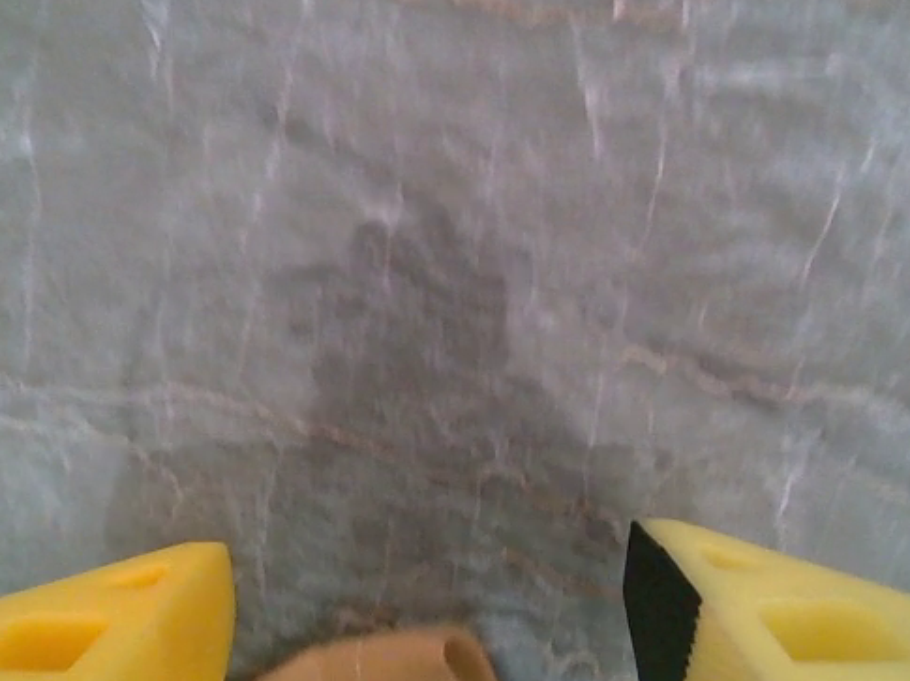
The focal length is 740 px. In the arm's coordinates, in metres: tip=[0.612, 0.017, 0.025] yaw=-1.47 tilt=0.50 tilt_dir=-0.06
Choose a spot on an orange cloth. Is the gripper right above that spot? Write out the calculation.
Orange cloth: pixel (421, 680)
Where the gripper would land: (425, 551)
Error right in the image ≈ -0.001 m
Error up in the image ≈ -0.016 m
Image right, in the arm's axes = (cos(yaw), sin(yaw)) = (cos(-1.47), sin(-1.47)) = (0.101, -0.995)
Image up, in the arm's axes = (-sin(yaw), cos(yaw)) = (0.995, 0.101)
Move = error right × image right + error up × image up = -0.001 × (0.101, -0.995) + (-0.016) × (0.995, 0.101) = (-0.016, -0.001) m
New position = tip + move = (0.612, 0.017) + (-0.016, -0.001) = (0.596, 0.016) m
Length of the move = √((-0.016)² + (-0.001)²) = 0.016 m
Lined up (within 0.02 m)? 0.016 < 0.02, so yes
